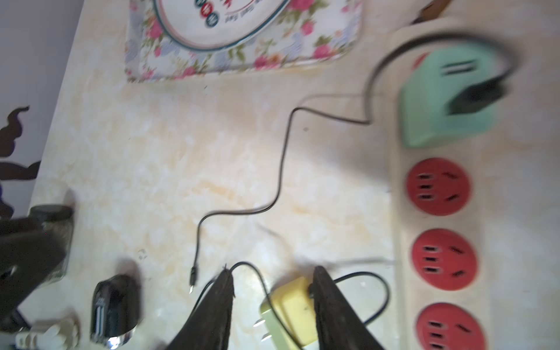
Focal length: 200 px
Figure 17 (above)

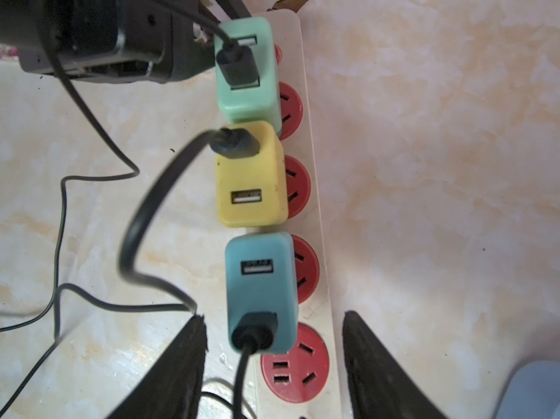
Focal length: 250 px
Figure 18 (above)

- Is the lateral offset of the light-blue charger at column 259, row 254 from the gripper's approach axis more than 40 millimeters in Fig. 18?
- no
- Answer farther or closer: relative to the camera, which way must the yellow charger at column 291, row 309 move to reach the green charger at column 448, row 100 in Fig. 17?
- closer
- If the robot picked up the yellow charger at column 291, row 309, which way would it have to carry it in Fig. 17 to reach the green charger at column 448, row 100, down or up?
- up
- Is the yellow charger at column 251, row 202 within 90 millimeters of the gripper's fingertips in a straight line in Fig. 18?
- yes
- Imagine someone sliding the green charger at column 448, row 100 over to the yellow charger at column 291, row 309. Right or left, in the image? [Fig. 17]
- left
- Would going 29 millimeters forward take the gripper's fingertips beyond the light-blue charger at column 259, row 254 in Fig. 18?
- yes
